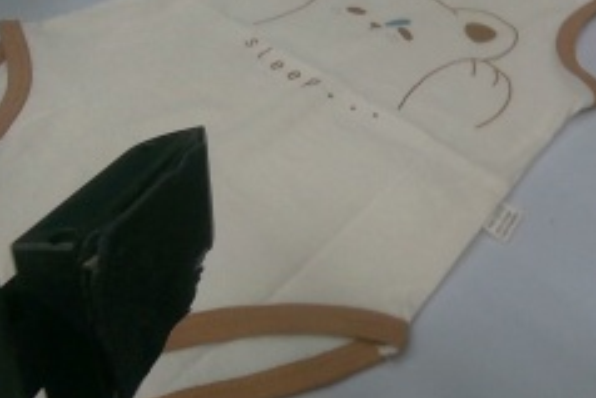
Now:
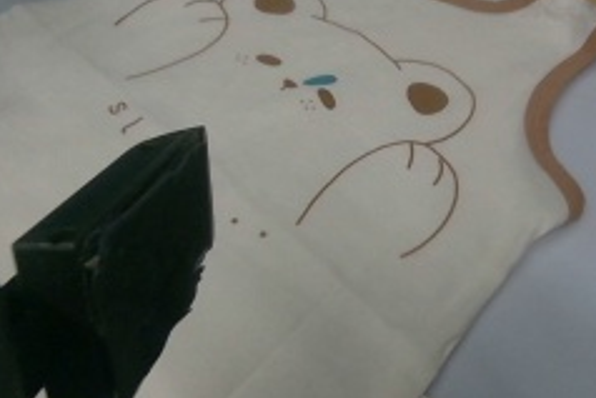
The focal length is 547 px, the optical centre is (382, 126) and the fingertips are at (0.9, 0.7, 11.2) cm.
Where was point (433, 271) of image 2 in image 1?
[500, 134]
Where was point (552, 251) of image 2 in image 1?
[585, 124]
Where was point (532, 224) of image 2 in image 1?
[567, 105]
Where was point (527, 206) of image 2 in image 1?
[563, 95]
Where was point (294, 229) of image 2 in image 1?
[397, 111]
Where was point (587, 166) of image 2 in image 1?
out of view
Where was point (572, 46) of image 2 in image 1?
out of view
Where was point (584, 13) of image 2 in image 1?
out of view
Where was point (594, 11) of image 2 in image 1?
out of view
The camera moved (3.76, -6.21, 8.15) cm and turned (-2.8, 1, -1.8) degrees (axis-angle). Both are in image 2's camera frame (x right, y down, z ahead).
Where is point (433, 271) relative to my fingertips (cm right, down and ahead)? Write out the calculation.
Same point in image 1: (500, 134)
Lens distortion: small
With the camera's turn undone = (500, 134) rotated by (2.8, -1, 1.8) degrees = (490, 111)
Parallax in y = 111 - 271 = -160 px
Pixels from centre = 111 - 126 = -15 px
Depth = (focal length * move down - pixels from centre * move ahead) / parallax = (547 * (-6.21) - (-15) * 8.15) / (-160) = (-3396.87 - (-122.25)) / (-160) = -3274.62 / (-160) = 20.5 cm
Right of the camera = (x - centre x) * depth / focal length = (433 - 382) * 20.5 / 547 = 1.9 cm
Down from the camera = (y - centre y) * depth / focal length = (271 - 126) * 20.5 / 547 = 5.4 cm
Offset = (right, down, depth) - fingertips = (1.9, 5.4, 20.5) - (0.9, 0.7, 11.2) = (1.0, 4.7, 9.3) cm
Would the fingertips close on that exact spot? no
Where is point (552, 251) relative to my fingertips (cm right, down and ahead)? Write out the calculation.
Same point in image 1: (585, 124)
Lens distortion: small
With the camera's turn undone = (585, 124) rotated by (2.8, -1, 1.8) degrees = (575, 104)
Parallax in y = 104 - 251 = -147 px
Pixels from centre = 104 - 126 = -22 px
Depth = (focal length * move down - pixels from centre * move ahead) / parallax = (547 * (-6.21) - (-22) * 8.15) / (-147) = (-3396.87 - (-179.3)) / (-147) = -3217.57 / (-147) = 21.9 cm
Right of the camera = (x - centre x) * depth / focal length = (552 - 382) * 21.9 / 547 = 6.8 cm
Down from the camera = (y - centre y) * depth / focal length = (251 - 126) * 21.9 / 547 = 5.0 cm
Offset = (right, down, depth) - fingertips = (6.8, 5.0, 21.9) - (0.9, 0.7, 11.2) = (5.9, 4.3, 10.7) cm
Would the fingertips close on that exact spot? no
